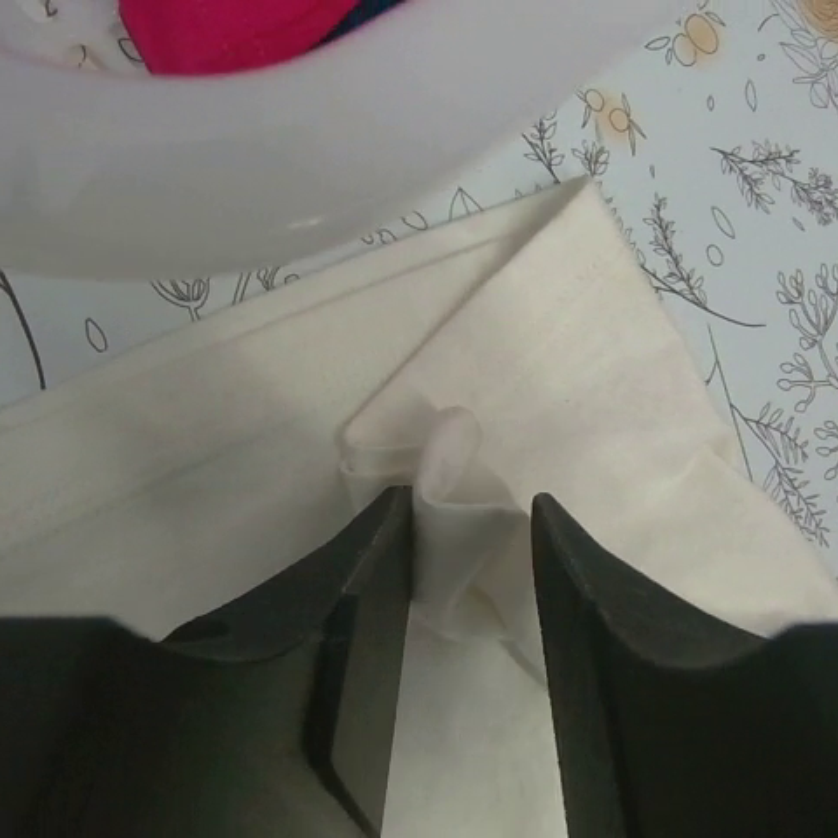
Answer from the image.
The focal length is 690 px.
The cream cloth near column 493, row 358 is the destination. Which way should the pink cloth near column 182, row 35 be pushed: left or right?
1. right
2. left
1.
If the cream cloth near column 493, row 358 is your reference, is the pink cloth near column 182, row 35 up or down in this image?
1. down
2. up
2.
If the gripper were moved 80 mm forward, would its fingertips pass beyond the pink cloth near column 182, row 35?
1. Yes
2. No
1.
